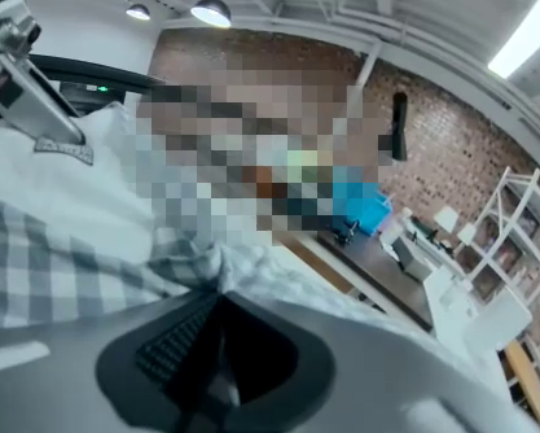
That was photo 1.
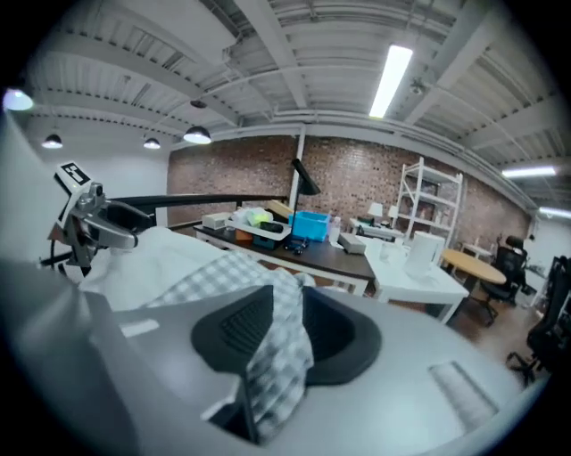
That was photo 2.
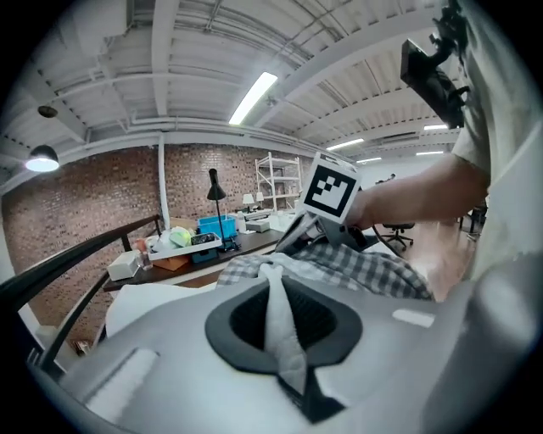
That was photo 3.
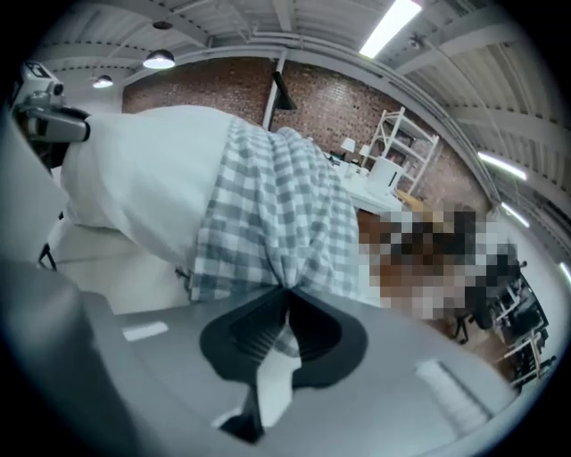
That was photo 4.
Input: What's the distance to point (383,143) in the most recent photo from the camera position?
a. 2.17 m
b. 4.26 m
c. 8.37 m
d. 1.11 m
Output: a. 2.17 m
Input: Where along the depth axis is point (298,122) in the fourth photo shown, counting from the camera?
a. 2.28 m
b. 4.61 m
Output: a. 2.28 m
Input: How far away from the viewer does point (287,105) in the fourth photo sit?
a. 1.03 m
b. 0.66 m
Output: b. 0.66 m
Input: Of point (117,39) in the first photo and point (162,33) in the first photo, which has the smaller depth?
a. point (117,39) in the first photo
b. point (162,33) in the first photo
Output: a. point (117,39) in the first photo
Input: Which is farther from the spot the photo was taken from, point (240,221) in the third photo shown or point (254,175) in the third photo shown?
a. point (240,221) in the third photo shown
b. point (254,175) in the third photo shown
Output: b. point (254,175) in the third photo shown
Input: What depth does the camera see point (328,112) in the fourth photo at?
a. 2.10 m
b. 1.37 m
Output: a. 2.10 m
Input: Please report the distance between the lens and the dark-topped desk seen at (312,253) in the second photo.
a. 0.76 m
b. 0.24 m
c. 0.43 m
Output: a. 0.76 m
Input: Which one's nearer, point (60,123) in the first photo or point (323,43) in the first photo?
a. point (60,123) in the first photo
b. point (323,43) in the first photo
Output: a. point (60,123) in the first photo
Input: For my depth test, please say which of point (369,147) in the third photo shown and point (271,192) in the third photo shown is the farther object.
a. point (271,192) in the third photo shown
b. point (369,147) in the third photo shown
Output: b. point (369,147) in the third photo shown
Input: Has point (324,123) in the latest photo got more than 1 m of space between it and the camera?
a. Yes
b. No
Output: a. Yes
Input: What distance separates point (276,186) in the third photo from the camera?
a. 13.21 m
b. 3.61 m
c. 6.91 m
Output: b. 3.61 m
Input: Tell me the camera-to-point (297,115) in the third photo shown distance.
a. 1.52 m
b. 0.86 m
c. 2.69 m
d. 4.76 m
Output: c. 2.69 m
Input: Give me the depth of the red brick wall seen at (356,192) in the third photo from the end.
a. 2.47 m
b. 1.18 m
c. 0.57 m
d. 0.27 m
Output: a. 2.47 m
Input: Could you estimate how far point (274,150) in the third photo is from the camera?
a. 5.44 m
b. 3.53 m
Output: b. 3.53 m
